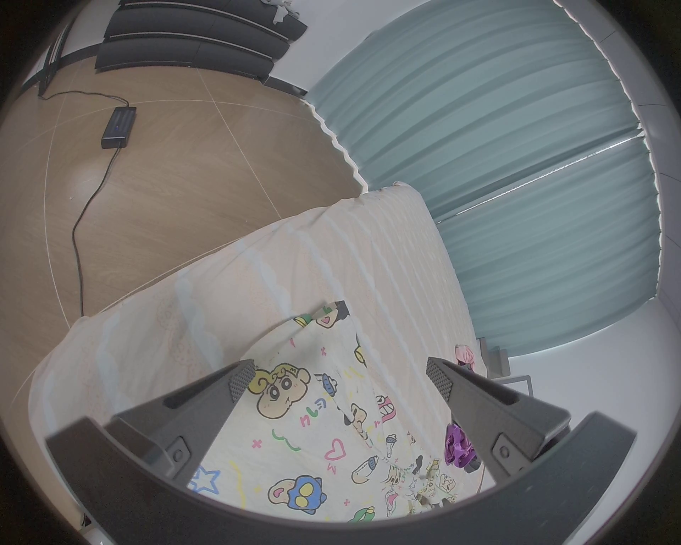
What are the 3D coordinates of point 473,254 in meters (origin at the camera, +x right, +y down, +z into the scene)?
(1.085, -0.143, 1.297)

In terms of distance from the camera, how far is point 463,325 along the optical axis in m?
0.85

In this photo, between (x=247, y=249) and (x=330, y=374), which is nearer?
(x=330, y=374)

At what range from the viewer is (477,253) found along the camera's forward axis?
127.4cm

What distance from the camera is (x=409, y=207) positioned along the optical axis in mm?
711

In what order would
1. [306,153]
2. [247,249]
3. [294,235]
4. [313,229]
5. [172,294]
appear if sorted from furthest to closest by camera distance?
[306,153], [313,229], [294,235], [247,249], [172,294]

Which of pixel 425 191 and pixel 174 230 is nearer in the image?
pixel 174 230

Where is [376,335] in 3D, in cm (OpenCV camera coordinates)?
(5.4, 9.4, 26.5)

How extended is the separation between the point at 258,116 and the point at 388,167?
1028 millimetres

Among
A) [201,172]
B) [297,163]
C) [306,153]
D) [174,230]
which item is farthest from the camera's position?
[306,153]

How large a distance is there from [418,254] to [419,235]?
143 mm

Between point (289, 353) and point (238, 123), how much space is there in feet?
3.68

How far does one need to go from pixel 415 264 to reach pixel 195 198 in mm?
731

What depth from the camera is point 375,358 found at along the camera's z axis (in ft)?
0.80

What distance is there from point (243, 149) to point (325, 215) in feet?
2.46

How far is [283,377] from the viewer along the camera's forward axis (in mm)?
124

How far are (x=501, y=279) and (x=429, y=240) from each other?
1.10 m

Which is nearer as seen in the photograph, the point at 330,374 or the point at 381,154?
the point at 330,374

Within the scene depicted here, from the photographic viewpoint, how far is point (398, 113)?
1.11 m

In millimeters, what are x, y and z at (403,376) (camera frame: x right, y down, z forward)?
(109, 180, 283)

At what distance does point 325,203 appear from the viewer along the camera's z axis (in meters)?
1.04

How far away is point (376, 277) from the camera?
1.044ft

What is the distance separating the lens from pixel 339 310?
0.18m
